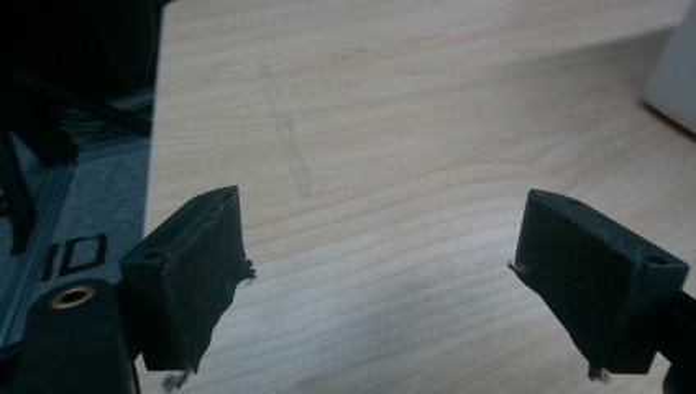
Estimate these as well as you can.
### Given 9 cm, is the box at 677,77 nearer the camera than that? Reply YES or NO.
NO

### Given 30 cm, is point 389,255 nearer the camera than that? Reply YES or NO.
YES

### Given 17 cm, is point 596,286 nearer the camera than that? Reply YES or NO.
YES

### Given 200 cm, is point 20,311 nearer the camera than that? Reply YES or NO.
YES

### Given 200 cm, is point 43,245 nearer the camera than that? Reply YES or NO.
YES

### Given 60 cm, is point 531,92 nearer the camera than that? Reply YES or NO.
YES

